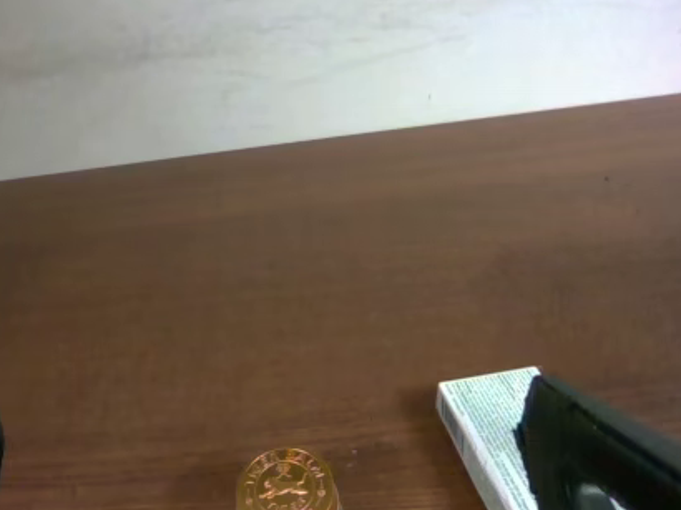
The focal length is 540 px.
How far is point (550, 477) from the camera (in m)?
0.09
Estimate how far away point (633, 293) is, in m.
0.34
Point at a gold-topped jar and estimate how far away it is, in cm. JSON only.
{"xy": [288, 480], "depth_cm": 20.7}
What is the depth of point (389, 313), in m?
0.36
